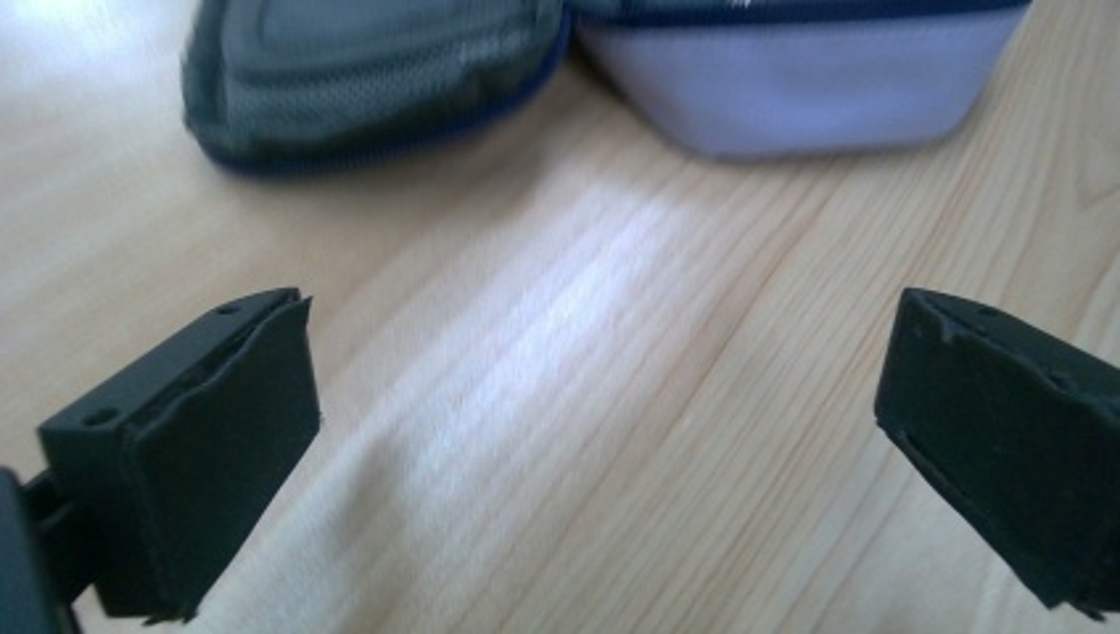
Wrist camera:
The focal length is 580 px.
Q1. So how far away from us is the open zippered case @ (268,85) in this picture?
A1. Roughly 13.9 centimetres from the viewpoint.

